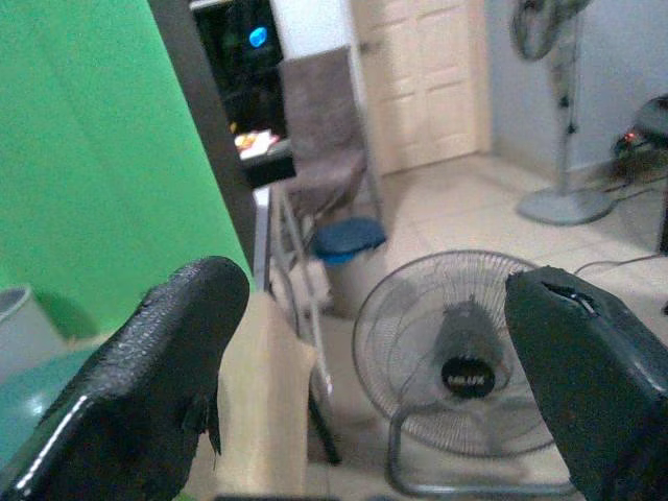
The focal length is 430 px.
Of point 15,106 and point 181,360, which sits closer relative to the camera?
point 181,360

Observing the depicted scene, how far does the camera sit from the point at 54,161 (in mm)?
356

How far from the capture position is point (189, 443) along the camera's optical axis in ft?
0.24

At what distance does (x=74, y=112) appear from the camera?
0.34m

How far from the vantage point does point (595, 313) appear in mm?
72

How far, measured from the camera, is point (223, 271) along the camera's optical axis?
0.296ft

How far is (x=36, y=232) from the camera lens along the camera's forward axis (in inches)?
15.11

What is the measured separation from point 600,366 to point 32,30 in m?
0.41

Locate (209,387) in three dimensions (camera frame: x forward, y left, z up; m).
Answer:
(0.082, 0.025, -0.026)

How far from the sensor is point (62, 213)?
377 millimetres

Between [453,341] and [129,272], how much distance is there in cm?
58.1

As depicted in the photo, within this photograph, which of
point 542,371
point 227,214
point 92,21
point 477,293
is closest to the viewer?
point 542,371

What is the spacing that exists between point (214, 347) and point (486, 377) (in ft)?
2.43

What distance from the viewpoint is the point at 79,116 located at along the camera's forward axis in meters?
0.34

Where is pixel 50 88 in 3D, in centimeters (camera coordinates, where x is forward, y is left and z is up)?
(33.0, 22.6, 13.0)

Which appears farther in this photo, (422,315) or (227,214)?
(422,315)

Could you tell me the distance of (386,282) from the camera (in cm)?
75.0

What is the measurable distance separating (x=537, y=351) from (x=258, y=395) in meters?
0.24

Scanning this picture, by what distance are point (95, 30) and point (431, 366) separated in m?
0.70

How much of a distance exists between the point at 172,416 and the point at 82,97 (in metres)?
0.35

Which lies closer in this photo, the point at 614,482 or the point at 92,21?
the point at 614,482

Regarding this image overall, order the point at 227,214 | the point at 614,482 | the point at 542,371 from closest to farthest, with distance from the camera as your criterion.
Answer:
the point at 614,482 → the point at 542,371 → the point at 227,214

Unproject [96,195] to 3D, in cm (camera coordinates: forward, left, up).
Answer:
(37.1, 21.3, 5.0)
